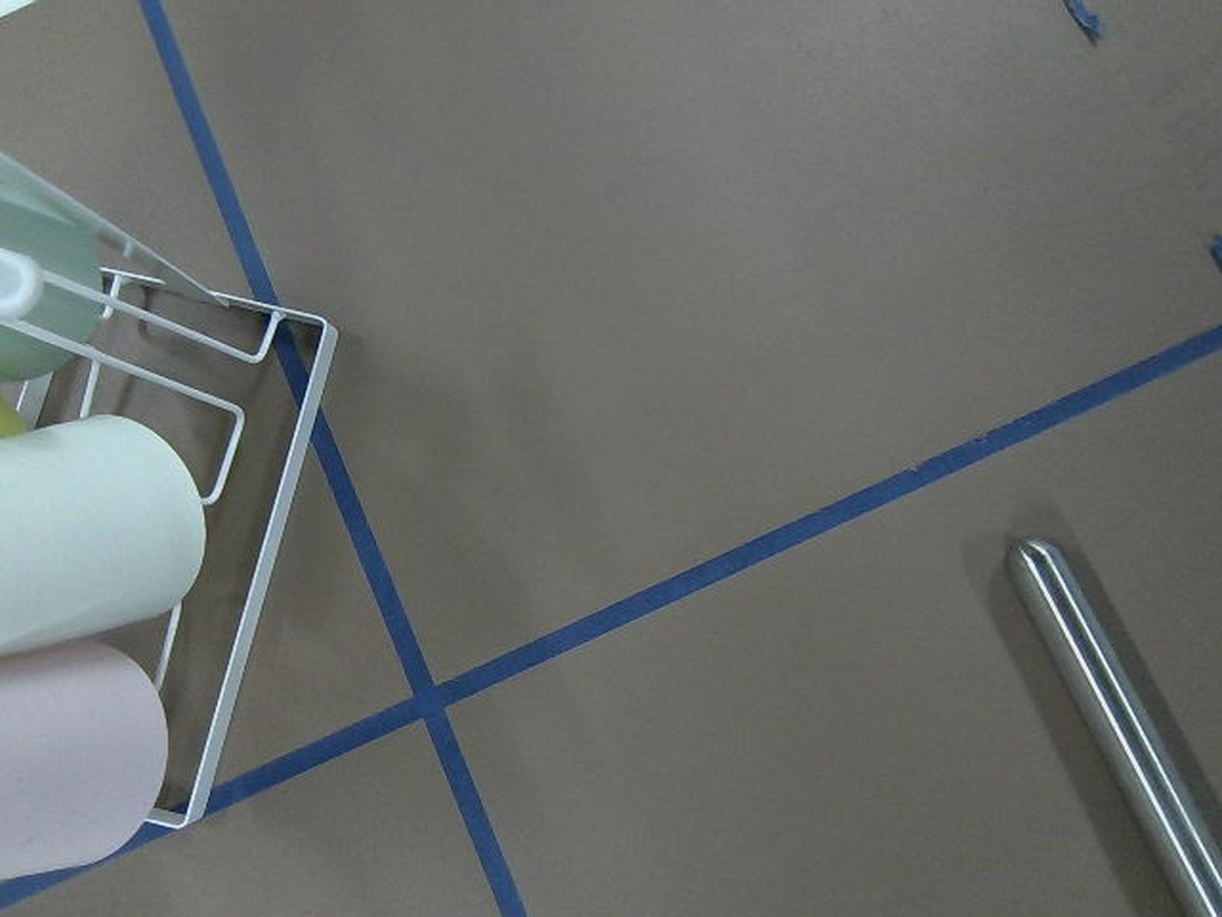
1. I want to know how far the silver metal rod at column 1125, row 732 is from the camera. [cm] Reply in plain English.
From the look of it, the silver metal rod at column 1125, row 732 is 35.7 centimetres from the camera.
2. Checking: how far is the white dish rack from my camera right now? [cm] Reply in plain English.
Along the camera's viewing axis, the white dish rack is 38.1 centimetres out.
